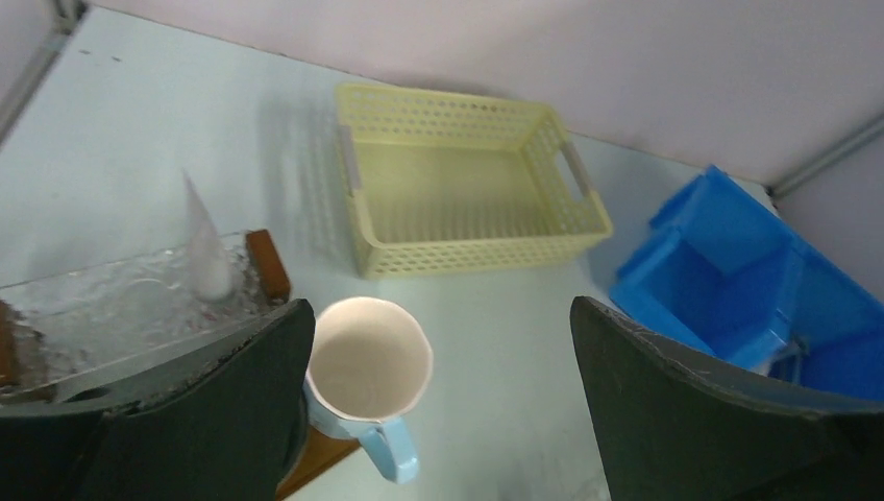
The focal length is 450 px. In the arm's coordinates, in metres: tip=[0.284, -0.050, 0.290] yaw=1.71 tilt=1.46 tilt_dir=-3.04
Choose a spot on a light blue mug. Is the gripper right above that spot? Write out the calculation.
Light blue mug: pixel (382, 357)
Where the gripper would land: (355, 420)
Error right in the image ≈ 0.016 m
Error up in the image ≈ 0.048 m
Image right, in the arm's axes = (cos(yaw), sin(yaw)) = (cos(1.71), sin(1.71)) = (-0.139, 0.990)
Image up, in the arm's axes = (-sin(yaw), cos(yaw)) = (-0.990, -0.139)
Move = error right * image right + error up * image up = 0.016 * (-0.139, 0.990) + 0.048 * (-0.990, -0.139) = (-0.050, 0.009) m
New position = tip + move = (0.284, -0.050) + (-0.050, 0.009) = (0.234, -0.041) m
Length of the move = sqrt((-0.050)^2 + 0.009^2) = 0.051 m
Lined up (within 0.02 m)? 0.051 >= 0.02, so no
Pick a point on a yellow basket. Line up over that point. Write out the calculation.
Yellow basket: pixel (462, 203)
Where the gripper would land: (355, 420)
Error right in the image ≈ 0.122 m
Error up in the image ≈ 0.296 m
Image right, in the arm's axes = (cos(yaw), sin(yaw)) = (cos(1.71), sin(1.71)) = (-0.139, 0.990)
Image up, in the arm's axes = (-sin(yaw), cos(yaw)) = (-0.990, -0.139)
Move = error right * image right + error up * image up = 0.122 * (-0.139, 0.990) + 0.296 * (-0.990, -0.139) = (-0.310, 0.080) m
New position = tip + move = (0.284, -0.050) + (-0.310, 0.080) = (-0.026, 0.030) m
Length of the move = sqrt((-0.310)^2 + 0.080^2) = 0.320 m
Lined up before moving (within 0.02 m)? 0.320 >= 0.02, so no
